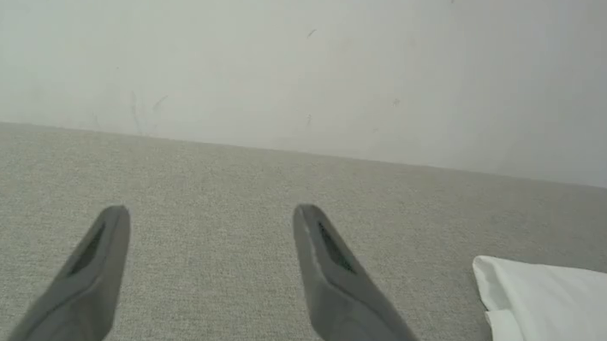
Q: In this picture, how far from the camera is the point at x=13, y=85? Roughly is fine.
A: 0.53 metres
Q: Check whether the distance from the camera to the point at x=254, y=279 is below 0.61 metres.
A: Yes
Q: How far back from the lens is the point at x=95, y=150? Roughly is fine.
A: 0.41 metres
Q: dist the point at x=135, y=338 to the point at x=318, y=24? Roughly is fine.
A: 0.46 metres
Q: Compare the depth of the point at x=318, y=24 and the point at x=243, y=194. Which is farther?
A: The point at x=318, y=24
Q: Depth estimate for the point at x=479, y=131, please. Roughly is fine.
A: 0.71 metres
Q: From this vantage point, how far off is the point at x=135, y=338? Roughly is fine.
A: 0.23 metres
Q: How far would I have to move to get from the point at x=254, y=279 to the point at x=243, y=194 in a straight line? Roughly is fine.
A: 0.11 metres
